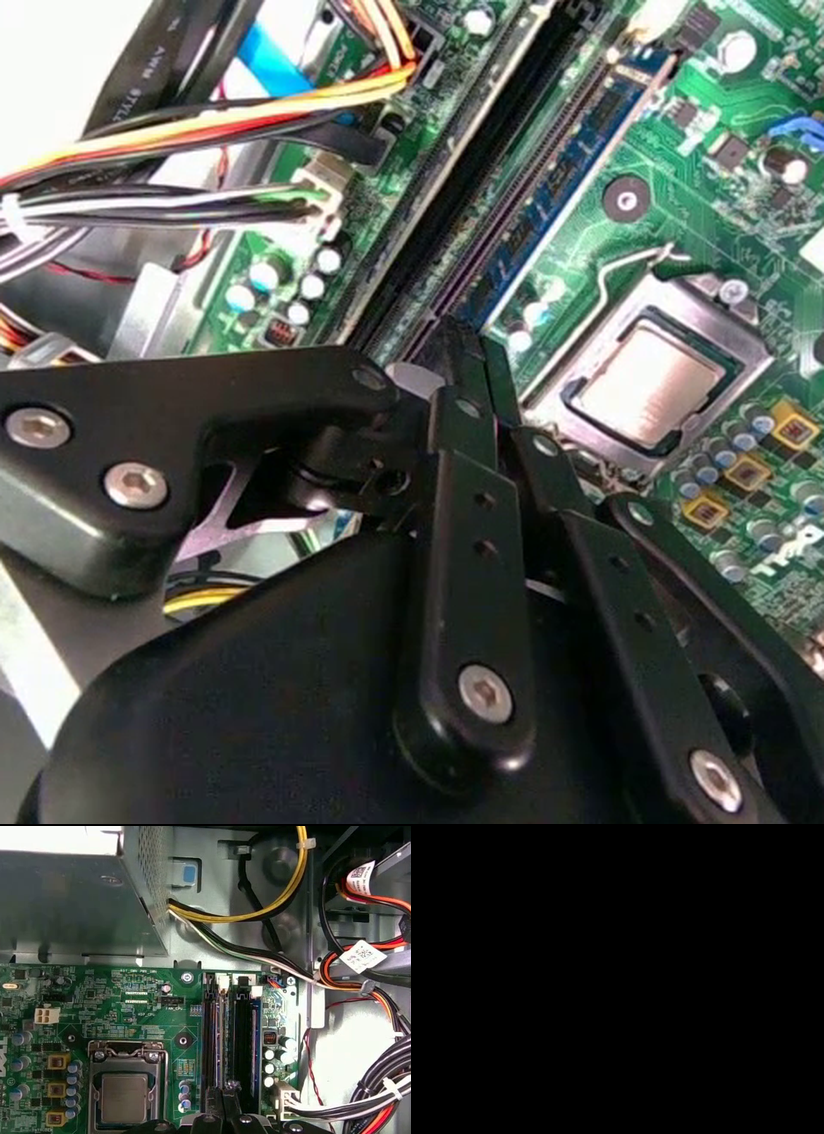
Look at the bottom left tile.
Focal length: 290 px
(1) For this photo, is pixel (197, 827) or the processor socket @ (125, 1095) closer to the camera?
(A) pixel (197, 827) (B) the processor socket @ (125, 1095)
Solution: B
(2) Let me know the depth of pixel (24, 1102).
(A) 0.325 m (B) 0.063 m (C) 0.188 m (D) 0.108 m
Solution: C
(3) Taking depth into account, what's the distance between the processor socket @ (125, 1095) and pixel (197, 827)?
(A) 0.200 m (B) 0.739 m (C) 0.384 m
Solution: A
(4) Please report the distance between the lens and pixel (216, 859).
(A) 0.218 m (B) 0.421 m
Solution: A
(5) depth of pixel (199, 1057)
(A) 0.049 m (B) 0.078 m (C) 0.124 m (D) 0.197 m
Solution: D
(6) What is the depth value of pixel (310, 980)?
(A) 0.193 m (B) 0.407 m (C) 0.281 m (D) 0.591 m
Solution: A
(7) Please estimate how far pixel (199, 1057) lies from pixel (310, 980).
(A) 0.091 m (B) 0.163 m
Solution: A
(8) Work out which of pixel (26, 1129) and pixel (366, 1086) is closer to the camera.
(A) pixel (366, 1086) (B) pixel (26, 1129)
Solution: A
